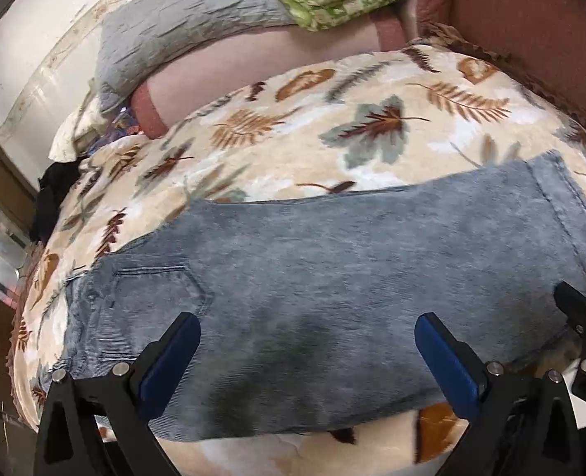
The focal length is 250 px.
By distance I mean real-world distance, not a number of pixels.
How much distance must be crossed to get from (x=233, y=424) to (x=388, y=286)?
147 mm

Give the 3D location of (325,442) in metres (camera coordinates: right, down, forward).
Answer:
(0.021, 0.143, 0.134)

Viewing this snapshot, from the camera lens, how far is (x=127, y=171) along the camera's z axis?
1.694 feet

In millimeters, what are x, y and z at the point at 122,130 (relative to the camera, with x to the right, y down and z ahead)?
(-520, -324, 587)

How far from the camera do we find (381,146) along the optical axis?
27.9 cm

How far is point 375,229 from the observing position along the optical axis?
203 mm

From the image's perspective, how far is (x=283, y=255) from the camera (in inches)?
8.70

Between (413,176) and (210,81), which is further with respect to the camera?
(210,81)

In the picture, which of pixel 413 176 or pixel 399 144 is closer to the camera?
pixel 413 176

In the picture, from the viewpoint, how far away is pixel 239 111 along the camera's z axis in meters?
0.470

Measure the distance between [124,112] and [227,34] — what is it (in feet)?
1.221

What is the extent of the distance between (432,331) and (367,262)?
0.104 m

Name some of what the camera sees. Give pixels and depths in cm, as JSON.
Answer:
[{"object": "leaf-print blanket", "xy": [348, 123], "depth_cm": 32.6}]

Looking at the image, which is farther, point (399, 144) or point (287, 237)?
point (399, 144)

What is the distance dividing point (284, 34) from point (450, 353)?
69.1cm

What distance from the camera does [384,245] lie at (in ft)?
0.625

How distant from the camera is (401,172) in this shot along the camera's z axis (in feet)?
0.812

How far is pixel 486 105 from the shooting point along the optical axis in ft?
0.899
